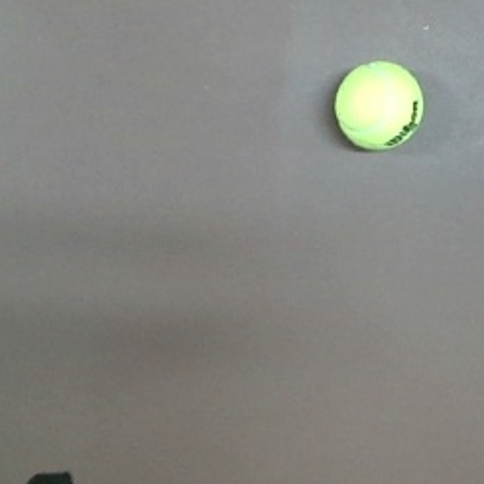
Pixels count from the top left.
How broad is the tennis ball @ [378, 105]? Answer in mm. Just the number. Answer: 66
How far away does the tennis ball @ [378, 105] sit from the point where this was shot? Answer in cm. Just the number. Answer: 56.9
